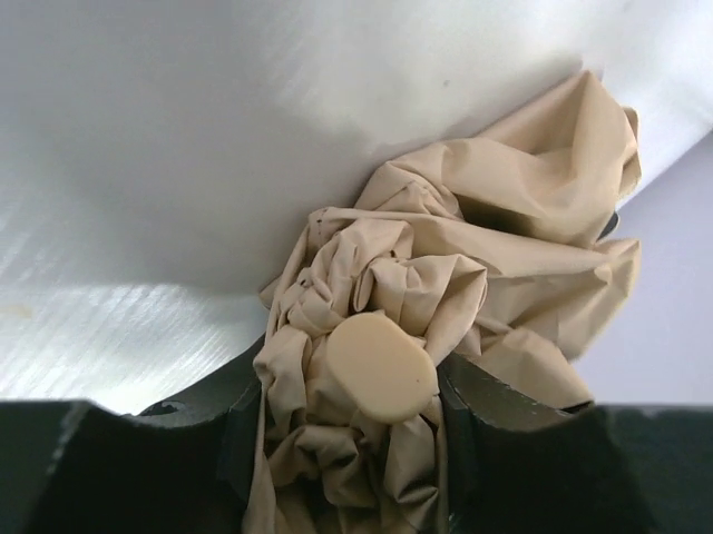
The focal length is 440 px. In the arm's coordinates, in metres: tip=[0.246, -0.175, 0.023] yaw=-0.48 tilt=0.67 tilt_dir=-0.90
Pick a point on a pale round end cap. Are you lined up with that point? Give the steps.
Pale round end cap: at (379, 365)
Going straight down, the gripper lands at: (319, 276)
Gap right in the image: about -0.011 m (measured in the arm's xy plane; from this camera angle, the point appears right of the landing spot)
Gap up in the image: about 0.056 m (measured in the arm's xy plane; from this camera angle, the point appears below the landing spot)
Image right, in the arm's axes = (cos(yaw), sin(yaw)) = (cos(-0.48), sin(-0.48)) = (0.887, -0.462)
Image up, in the arm's axes = (-sin(yaw), cos(yaw)) = (0.462, 0.887)
Move = gap right * image right + gap up * image up = -0.011 * (0.887, -0.462) + 0.056 * (0.462, 0.887) = (0.016, 0.055) m
Goal = tip + move = (0.246, -0.175) + (0.016, 0.055) = (0.262, -0.120) m
Length of the move = sqrt(0.016^2 + 0.055^2) = 0.057 m
Lined up (within 0.02 m)? 0.057 >= 0.02, so no
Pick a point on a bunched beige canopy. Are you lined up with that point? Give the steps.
Bunched beige canopy: at (524, 189)
Going straight down, the gripper lands at: (319, 276)
Gap right in the image: about 0.057 m
Gap up in the image: about 0.038 m
Image right, in the arm's axes = (cos(yaw), sin(yaw)) = (cos(-0.48), sin(-0.48)) = (0.887, -0.462)
Image up, in the arm's axes = (-sin(yaw), cos(yaw)) = (0.462, 0.887)
Move = gap right * image right + gap up * image up = 0.057 * (0.887, -0.462) + 0.038 * (0.462, 0.887) = (0.068, 0.007) m
Goal = tip + move = (0.246, -0.175) + (0.068, 0.007) = (0.314, -0.168) m
Length of the move = sqrt(0.068^2 + 0.007^2) = 0.068 m
Lined up (within 0.02 m)? 0.068 >= 0.02, so no
